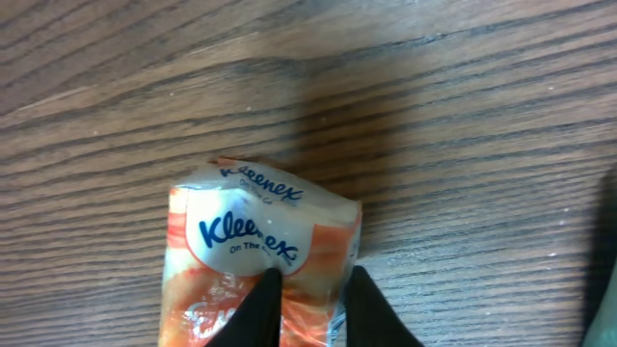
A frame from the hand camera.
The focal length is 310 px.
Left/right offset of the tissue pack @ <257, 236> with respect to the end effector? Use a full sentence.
The left-right offset of the tissue pack @ <257, 236> with respect to the end effector is 13mm to the left.

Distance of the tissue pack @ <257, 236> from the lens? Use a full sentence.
The distance between the lens and the tissue pack @ <257, 236> is 87mm.

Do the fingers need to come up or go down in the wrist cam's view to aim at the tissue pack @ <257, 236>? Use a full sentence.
To point right at the tissue pack @ <257, 236>, the image-frame shift for the gripper is up.

